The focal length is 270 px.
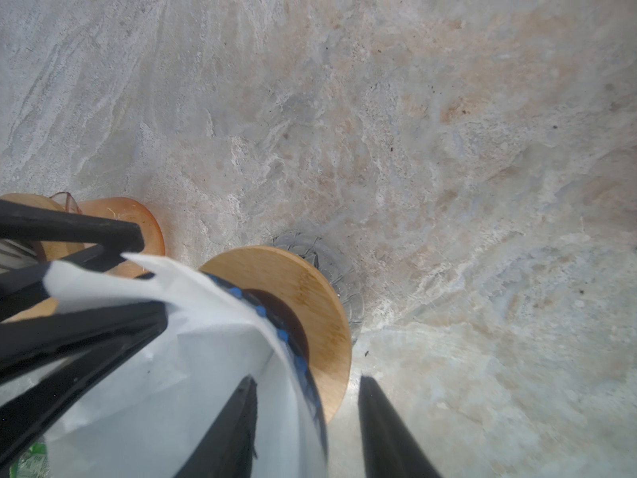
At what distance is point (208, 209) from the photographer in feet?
0.860

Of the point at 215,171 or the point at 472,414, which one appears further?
the point at 215,171

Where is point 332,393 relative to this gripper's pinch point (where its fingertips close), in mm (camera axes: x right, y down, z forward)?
(12, 20, 37)

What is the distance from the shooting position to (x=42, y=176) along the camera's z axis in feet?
1.012

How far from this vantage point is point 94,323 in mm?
78

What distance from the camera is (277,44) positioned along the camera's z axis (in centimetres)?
24.1

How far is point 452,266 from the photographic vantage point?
0.714 feet

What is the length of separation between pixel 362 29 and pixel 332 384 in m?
0.250

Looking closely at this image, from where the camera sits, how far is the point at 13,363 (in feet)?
0.217

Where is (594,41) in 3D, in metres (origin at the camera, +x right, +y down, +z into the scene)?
(0.190, -0.127, 0.193)

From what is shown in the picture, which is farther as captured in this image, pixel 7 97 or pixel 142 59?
pixel 7 97

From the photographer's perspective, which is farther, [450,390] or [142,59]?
[142,59]

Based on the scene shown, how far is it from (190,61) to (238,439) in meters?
0.305

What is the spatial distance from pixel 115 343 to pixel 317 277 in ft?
0.269

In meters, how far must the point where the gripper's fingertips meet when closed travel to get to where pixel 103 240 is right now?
0.099

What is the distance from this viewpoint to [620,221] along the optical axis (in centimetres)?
19.4

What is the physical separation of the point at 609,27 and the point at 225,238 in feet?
1.069

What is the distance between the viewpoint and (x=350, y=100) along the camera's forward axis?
22.9cm

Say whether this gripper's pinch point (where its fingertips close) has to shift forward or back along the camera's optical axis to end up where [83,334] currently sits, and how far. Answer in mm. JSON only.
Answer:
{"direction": "back", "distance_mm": 19}

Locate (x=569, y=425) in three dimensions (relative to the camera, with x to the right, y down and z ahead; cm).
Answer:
(18.5, 12.8, 20.5)

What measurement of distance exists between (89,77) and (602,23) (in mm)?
459

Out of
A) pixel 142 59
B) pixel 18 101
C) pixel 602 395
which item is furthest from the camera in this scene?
pixel 18 101

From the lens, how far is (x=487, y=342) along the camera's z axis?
214mm

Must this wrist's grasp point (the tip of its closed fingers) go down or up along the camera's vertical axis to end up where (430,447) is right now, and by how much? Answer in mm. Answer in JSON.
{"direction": "down", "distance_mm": 112}

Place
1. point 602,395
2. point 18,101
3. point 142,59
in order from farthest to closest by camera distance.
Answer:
1. point 18,101
2. point 142,59
3. point 602,395

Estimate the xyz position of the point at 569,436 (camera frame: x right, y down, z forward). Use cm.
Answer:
(18.4, 13.6, 20.5)

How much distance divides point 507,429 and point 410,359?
84 millimetres
